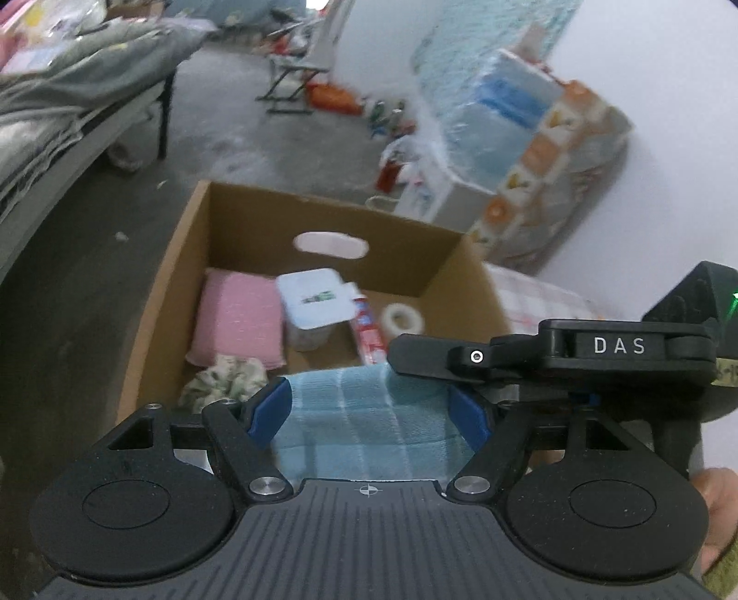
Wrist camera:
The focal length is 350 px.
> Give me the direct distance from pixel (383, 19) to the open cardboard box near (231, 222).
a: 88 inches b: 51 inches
a
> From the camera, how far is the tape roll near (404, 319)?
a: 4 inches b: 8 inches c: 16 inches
c
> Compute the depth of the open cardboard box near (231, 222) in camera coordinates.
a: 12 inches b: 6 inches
a
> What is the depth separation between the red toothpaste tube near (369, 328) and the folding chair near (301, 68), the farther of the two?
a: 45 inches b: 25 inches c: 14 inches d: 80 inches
a
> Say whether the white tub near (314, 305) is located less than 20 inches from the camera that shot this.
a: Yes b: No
a
